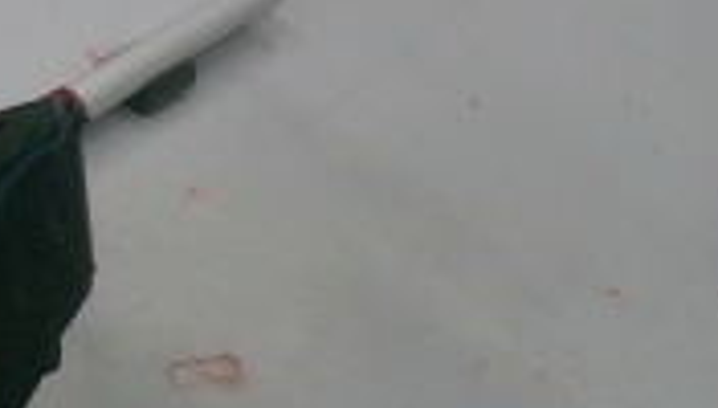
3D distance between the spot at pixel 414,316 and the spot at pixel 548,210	5.6 cm
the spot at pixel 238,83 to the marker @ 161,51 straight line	2.6 cm
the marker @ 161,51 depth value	21.0 cm
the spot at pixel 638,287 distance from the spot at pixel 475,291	4.4 cm
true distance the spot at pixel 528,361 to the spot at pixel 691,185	9.1 cm
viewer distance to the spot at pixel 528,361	19.2 cm
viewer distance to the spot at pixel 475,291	20.2 cm
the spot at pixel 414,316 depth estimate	19.2 cm
